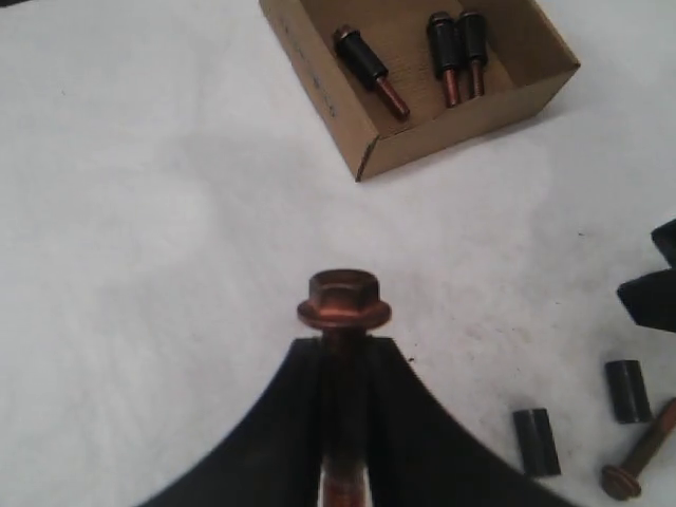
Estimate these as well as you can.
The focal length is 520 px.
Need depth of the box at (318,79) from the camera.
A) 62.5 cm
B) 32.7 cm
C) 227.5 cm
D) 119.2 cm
B
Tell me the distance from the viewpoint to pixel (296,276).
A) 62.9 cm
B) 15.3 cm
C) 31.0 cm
C
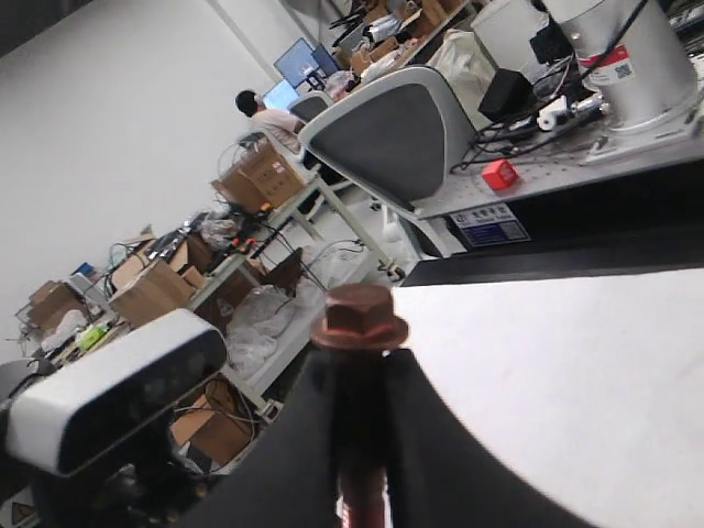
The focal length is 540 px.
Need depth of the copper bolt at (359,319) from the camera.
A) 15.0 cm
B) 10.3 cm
B
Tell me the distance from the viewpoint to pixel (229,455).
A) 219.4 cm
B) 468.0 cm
A
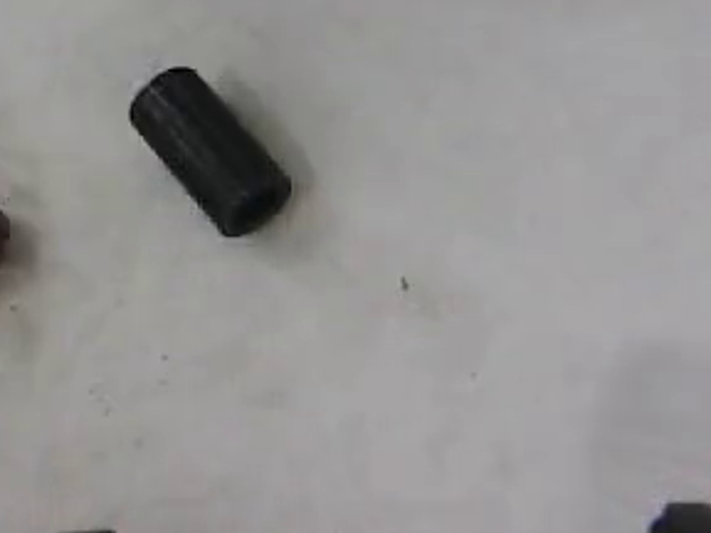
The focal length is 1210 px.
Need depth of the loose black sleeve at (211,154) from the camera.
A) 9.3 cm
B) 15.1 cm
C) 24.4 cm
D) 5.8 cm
C
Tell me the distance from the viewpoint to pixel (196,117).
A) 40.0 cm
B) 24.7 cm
B
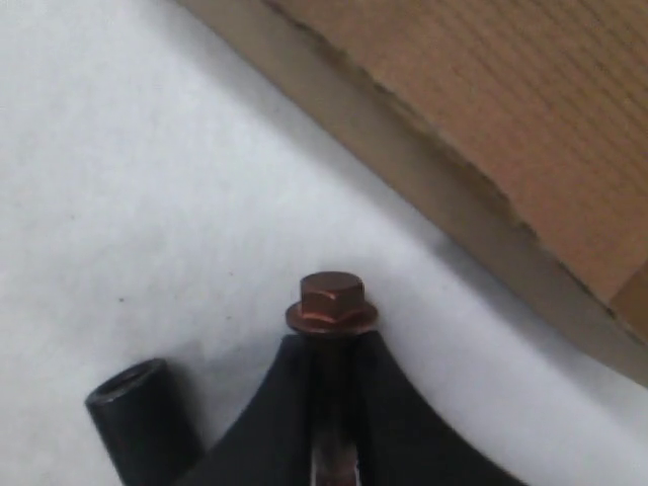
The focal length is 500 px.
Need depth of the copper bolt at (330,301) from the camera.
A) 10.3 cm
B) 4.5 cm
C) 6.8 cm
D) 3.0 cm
A
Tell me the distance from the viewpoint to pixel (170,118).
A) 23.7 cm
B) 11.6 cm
B
